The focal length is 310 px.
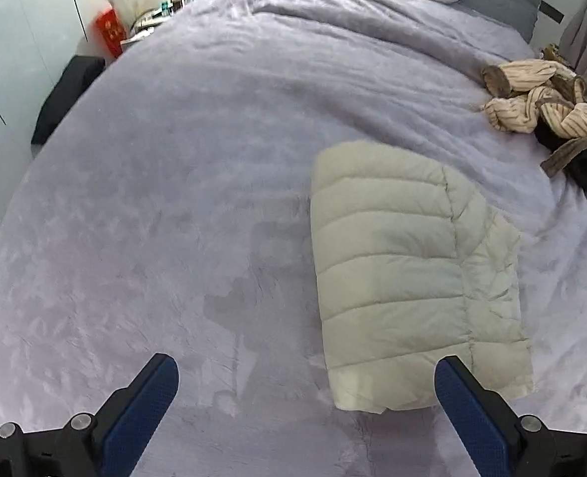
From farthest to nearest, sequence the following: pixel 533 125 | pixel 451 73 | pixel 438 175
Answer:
1. pixel 451 73
2. pixel 533 125
3. pixel 438 175

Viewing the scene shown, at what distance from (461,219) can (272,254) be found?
0.219 m

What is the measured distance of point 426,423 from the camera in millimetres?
255

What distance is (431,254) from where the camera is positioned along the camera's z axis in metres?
0.269

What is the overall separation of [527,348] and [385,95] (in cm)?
52.2

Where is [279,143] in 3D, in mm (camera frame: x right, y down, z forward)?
(-22, -149, 464)

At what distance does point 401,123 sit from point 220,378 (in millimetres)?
484

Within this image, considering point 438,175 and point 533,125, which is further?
point 533,125

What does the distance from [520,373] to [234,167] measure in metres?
0.431

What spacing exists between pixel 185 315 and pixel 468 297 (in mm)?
295

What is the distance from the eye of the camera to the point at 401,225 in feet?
0.921

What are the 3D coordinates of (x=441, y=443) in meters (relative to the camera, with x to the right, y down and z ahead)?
(0.156, 0.213, 0.242)

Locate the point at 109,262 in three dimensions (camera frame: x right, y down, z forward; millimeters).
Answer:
(-241, 27, 352)

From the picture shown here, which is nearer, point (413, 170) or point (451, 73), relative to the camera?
point (413, 170)

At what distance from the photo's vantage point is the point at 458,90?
2.043 feet

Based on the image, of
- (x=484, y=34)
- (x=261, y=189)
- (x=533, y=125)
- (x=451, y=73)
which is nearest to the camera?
(x=261, y=189)

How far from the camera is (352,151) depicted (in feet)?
1.091

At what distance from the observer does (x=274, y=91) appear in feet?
1.756

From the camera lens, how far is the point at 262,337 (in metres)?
0.308

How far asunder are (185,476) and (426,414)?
0.828 ft

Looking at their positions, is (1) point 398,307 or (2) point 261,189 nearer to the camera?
(1) point 398,307

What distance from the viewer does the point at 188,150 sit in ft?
1.481

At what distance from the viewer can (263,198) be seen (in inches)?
16.06
